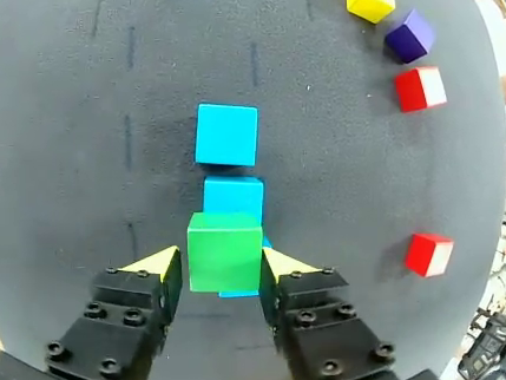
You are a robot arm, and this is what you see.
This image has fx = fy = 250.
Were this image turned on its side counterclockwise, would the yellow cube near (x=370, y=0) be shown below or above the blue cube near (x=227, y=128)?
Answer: above
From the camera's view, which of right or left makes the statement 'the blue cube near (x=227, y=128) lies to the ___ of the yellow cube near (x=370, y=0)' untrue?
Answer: right
